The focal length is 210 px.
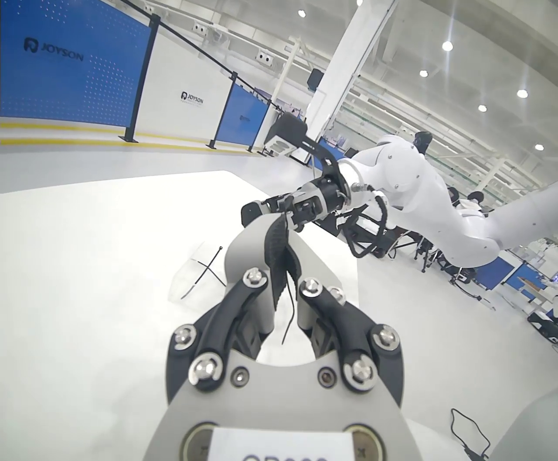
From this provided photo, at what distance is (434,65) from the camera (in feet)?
12.06

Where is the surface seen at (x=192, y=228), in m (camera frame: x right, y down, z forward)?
(-0.187, -0.006, 0.430)

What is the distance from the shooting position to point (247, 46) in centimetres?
442.8

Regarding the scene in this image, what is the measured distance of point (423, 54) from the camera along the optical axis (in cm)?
362.2

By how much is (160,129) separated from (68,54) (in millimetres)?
1109

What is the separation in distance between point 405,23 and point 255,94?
9.521ft

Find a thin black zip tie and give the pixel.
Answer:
(294, 312)

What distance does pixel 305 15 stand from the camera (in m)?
4.00

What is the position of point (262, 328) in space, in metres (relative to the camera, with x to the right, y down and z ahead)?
(-0.009, 0.044, 0.093)

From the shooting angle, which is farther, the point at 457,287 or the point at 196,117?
the point at 457,287

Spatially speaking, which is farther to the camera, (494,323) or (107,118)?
(494,323)

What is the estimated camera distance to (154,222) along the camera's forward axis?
388 mm

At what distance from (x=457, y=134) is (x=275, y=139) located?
6.04 meters

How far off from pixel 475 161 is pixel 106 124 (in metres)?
6.48

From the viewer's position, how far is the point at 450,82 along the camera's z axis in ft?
12.46

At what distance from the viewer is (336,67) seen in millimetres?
3111

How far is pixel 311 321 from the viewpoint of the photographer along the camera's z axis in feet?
0.28

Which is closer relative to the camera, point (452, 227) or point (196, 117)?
point (452, 227)
